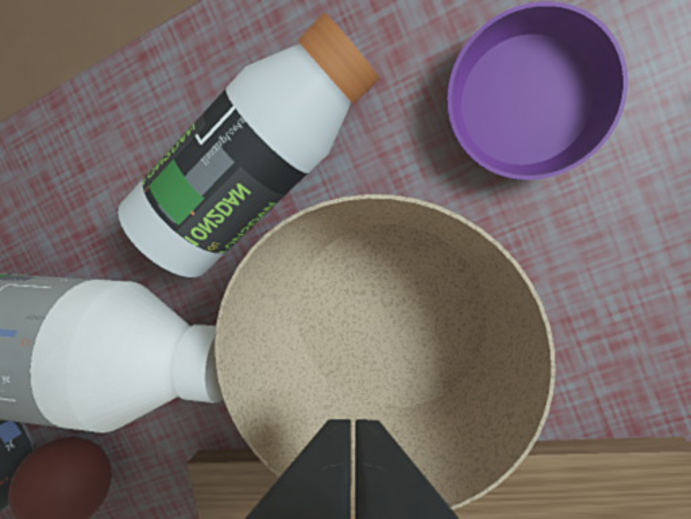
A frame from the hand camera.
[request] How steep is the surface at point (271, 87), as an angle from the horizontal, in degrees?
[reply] 24
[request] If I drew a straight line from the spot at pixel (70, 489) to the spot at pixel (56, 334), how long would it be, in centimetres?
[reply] 8.9
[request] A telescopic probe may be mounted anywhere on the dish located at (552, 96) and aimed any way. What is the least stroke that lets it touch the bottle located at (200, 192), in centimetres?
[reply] 2.5
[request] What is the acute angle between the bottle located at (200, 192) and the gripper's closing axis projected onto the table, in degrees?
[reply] 42
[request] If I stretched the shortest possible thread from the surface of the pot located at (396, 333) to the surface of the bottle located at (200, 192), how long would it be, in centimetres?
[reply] 1.5
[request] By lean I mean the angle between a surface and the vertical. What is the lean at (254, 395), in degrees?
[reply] 7
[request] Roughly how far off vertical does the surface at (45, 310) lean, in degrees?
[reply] 39
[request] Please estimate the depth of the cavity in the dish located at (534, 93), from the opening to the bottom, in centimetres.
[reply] 1.5
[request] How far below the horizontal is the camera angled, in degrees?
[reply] 76
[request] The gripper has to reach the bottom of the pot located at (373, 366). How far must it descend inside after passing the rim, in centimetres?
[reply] 5.3
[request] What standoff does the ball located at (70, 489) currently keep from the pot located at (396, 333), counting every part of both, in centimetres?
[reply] 10.5
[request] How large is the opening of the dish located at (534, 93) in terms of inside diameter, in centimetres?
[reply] 5.6
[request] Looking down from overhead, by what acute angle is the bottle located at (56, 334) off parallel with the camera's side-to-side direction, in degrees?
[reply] 1
